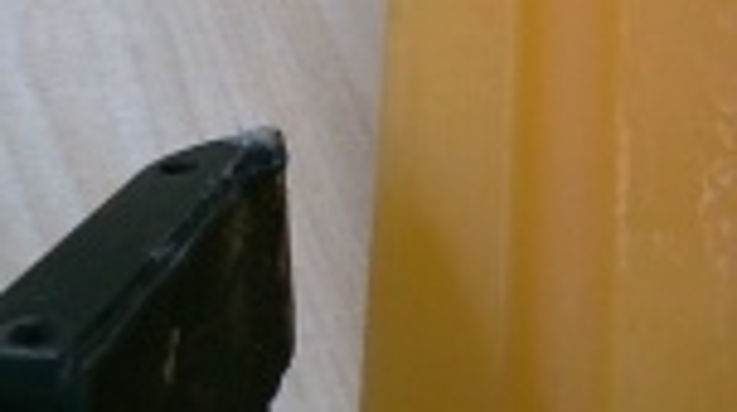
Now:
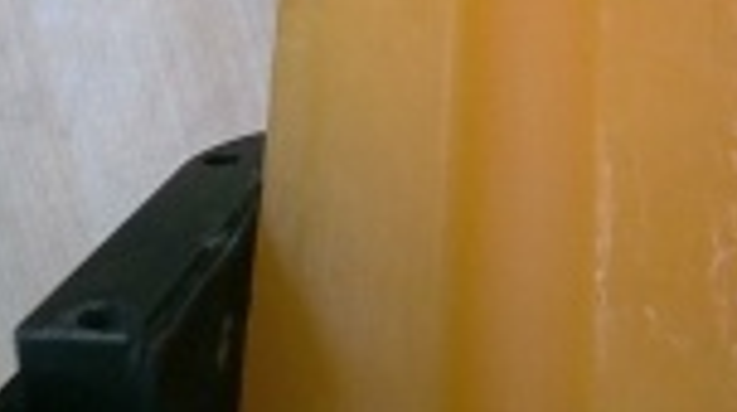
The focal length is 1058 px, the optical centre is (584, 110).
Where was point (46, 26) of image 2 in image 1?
out of view
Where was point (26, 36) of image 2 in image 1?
out of view
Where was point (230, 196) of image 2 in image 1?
on the gripper
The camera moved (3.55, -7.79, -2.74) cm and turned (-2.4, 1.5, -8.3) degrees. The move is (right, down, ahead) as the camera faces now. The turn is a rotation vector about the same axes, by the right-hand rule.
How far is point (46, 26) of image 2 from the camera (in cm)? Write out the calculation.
Same point in image 1: out of view, so can't triangulate
Depth ≈ 18.5 cm
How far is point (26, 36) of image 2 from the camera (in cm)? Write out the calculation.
Same point in image 1: out of view, so can't triangulate
Depth ≈ 18.4 cm
